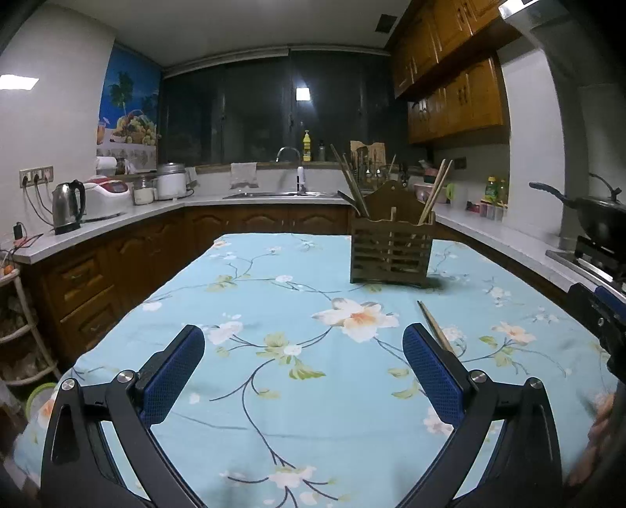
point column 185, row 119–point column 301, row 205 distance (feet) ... 5
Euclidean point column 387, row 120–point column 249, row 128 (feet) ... 4
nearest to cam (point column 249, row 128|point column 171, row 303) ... point column 171, row 303
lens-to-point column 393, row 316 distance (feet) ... 1
